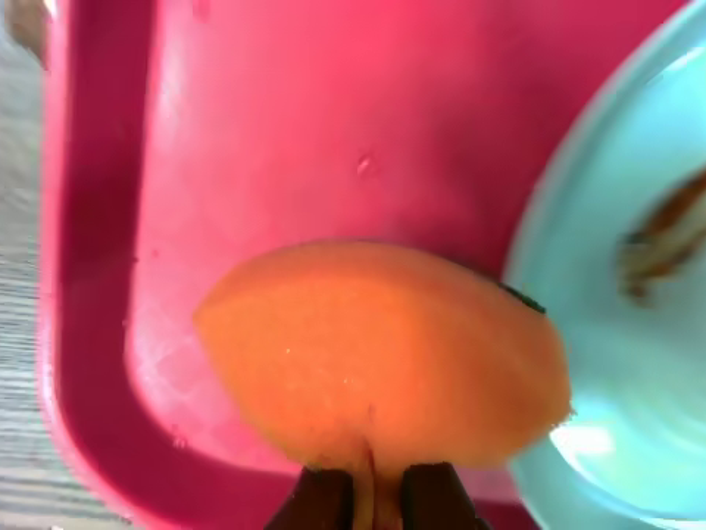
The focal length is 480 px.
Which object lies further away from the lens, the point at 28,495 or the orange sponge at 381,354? The point at 28,495.
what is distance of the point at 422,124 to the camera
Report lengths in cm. 11.2 cm.
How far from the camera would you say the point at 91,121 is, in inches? 4.0 in.
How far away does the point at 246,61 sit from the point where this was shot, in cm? 10.8 cm.
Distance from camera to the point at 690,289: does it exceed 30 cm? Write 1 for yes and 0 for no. 0
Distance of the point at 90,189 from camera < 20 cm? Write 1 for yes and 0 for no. 1
